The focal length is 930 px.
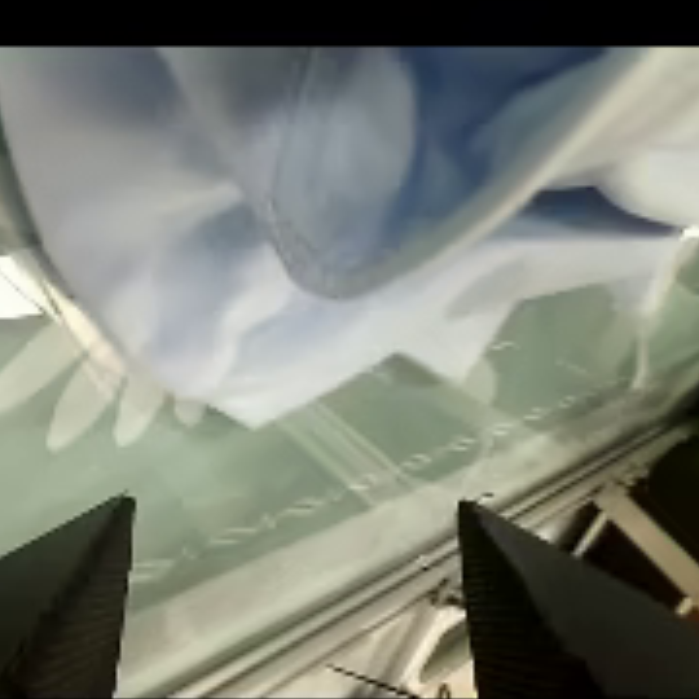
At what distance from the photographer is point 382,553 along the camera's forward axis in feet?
1.32

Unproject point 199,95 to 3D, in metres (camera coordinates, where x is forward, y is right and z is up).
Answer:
(0.177, -0.028, 0.048)

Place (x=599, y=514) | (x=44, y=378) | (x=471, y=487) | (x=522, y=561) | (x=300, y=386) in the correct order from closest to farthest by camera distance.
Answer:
(x=522, y=561) < (x=44, y=378) < (x=300, y=386) < (x=471, y=487) < (x=599, y=514)

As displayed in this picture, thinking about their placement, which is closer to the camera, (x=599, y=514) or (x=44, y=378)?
(x=44, y=378)

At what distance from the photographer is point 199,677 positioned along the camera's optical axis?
12.97 inches

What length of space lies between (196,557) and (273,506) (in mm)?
32

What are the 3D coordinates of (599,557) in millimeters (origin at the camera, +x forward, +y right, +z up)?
(667, 178, -148)

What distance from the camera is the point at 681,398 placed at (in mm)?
679

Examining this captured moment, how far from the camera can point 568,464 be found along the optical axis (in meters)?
0.55

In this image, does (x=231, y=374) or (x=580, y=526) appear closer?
(x=231, y=374)

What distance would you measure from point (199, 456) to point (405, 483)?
141 mm

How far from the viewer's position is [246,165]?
0.650ft

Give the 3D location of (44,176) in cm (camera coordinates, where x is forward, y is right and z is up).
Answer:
(16.3, -5.3, 3.0)

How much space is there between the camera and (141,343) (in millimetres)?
207

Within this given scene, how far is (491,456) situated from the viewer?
0.44m

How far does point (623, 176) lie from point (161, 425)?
0.420 feet

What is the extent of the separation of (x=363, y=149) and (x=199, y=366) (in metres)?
0.07

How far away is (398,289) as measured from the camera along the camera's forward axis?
28.0 centimetres

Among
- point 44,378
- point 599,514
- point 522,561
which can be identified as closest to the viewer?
point 522,561

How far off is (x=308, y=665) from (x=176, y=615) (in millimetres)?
108

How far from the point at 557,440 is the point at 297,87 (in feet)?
1.15

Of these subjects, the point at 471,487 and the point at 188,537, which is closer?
the point at 188,537

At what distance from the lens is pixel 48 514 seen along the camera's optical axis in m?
0.22
